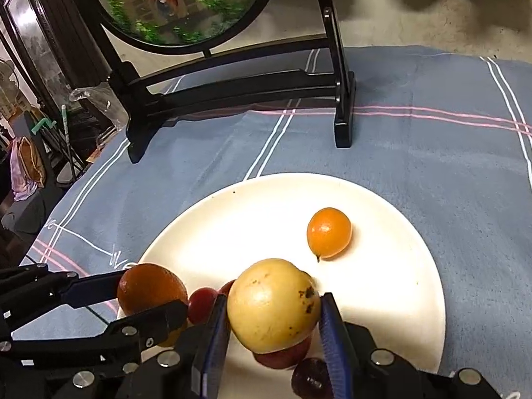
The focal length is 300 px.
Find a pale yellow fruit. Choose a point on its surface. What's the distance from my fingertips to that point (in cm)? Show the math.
Where the fingertips would meet: at (279, 308), depth ~ 12.9 cm
Pale yellow fruit: at (274, 303), depth ~ 9.8 cm
Ahead = object depth - fingertip depth = 9.8 - 12.9 = -3.1 cm
Right of the fingertips ~ -0.2 cm
Down from the fingertips ~ -1.1 cm
Straight-line distance = sqrt(ahead**2 + right**2 + down**2) = sqrt((-3.1)**2 + (-0.2)**2 + (-1.1)**2) = 3.3 cm
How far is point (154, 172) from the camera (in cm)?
39.5
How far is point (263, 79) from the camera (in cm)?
36.4
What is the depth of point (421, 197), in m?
0.248
